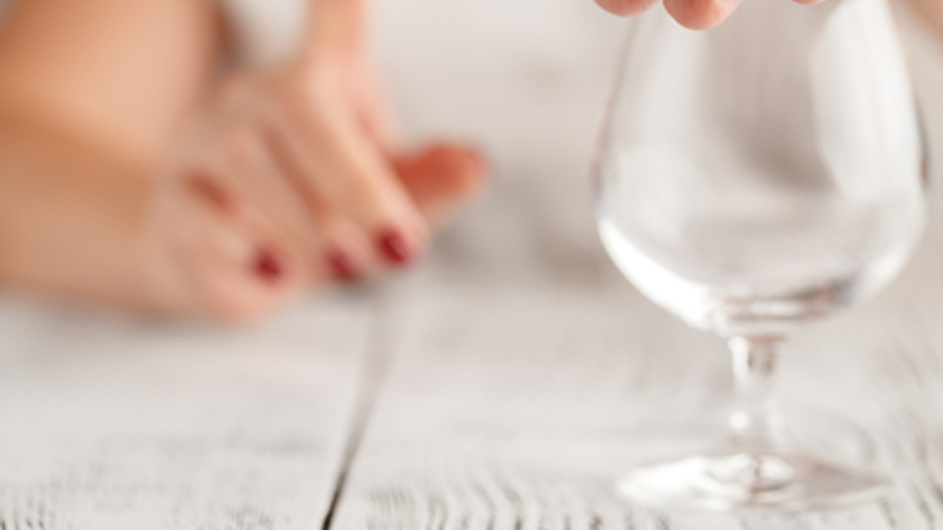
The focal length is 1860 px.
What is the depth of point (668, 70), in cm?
46.4
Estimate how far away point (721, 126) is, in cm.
46.1
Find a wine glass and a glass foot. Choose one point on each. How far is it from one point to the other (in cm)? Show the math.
Wine glass: at (763, 211), depth ≈ 46.3 cm
Glass foot: at (751, 484), depth ≈ 47.3 cm
Gap in the image plane ≈ 7.0 cm
Depth gap = 47.3 - 46.3 = 1.0 cm
Total distance = sqrt(gap in the image plane^2 + depth gap^2) = sqrt(7.0^2 + 1.0^2) = 7.1 cm
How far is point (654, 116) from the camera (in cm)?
46.6
